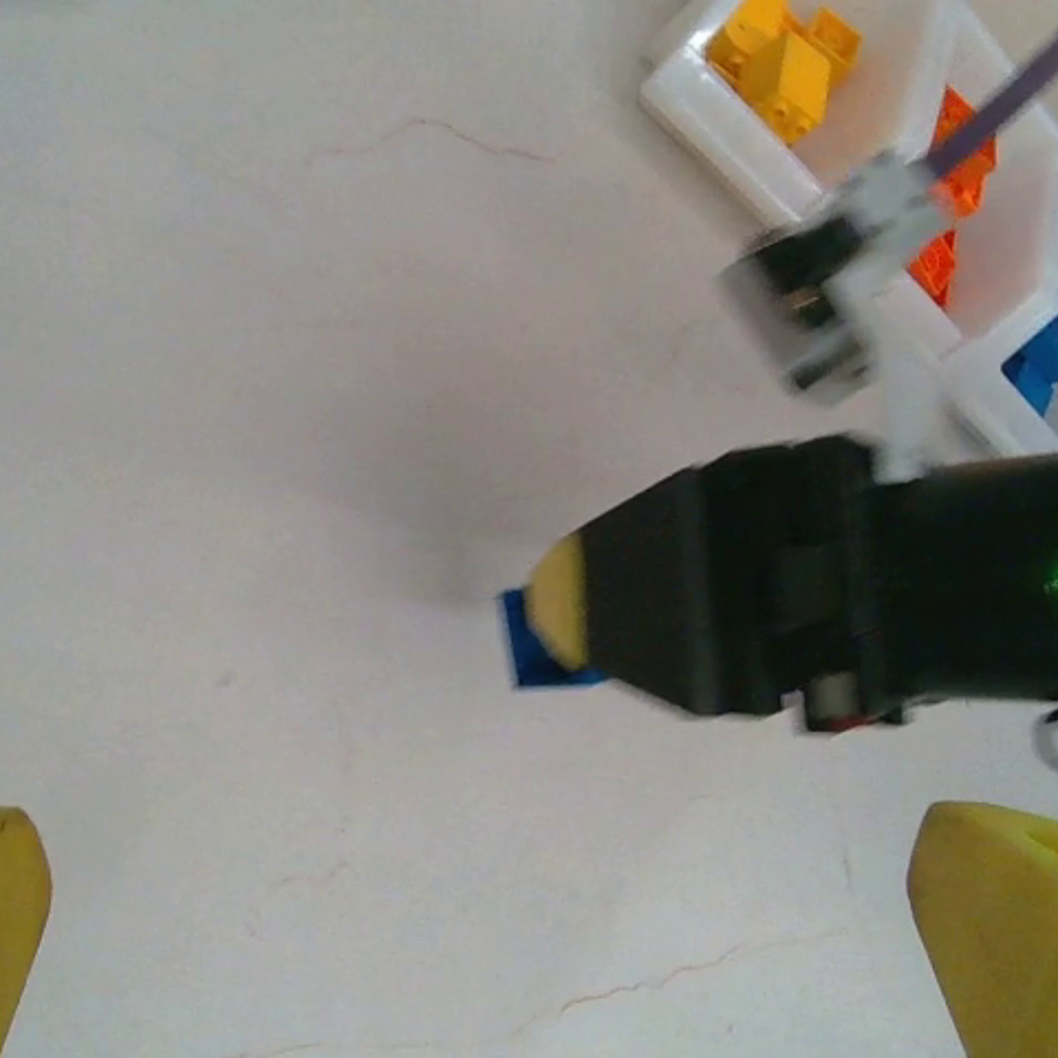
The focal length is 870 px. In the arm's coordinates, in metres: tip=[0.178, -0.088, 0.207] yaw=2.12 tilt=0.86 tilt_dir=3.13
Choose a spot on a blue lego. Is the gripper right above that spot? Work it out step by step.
Blue lego: at (536, 671)
Spot straight below the gripper: (126, 787)
Error right in the image: about 0.105 m
Error up in the image: about 0.033 m
Image right, in the arm's axes = (cos(yaw), sin(yaw)) = (cos(2.12), sin(2.12)) = (-0.522, 0.853)
Image up, in the arm's axes = (-sin(yaw), cos(yaw)) = (-0.853, -0.522)
Move = error right * image right + error up * image up = 0.105 * (-0.522, 0.853) + 0.033 * (-0.853, -0.522) = (-0.083, 0.072) m
Target = tip + move = (0.178, -0.088) + (-0.083, 0.072) = (0.095, -0.016) m
Distance to move = sqrt((-0.083)^2 + 0.072^2) = 0.110 m
Lined up (within 0.02 m)? 0.110 >= 0.02, so no
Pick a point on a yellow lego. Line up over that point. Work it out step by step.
Yellow lego: at (785, 78)
Spot straight below the gripper: (126, 787)
Error right in the image: about 0.263 m
Error up in the image: about 0.322 m
Image right, in the arm's axes = (cos(yaw), sin(yaw)) = (cos(2.12), sin(2.12)) = (-0.522, 0.853)
Image up, in the arm's axes = (-sin(yaw), cos(yaw)) = (-0.853, -0.522)
Move = error right * image right + error up * image up = 0.263 * (-0.522, 0.853) + 0.322 * (-0.853, -0.522) = (-0.412, 0.056) m
Target = tip + move = (0.178, -0.088) + (-0.412, 0.056) = (-0.234, -0.032) m
Distance to move = sqrt((-0.412)^2 + 0.056^2) = 0.416 m
Lined up to begin with (within 0.02 m)? 0.416 >= 0.02, so no
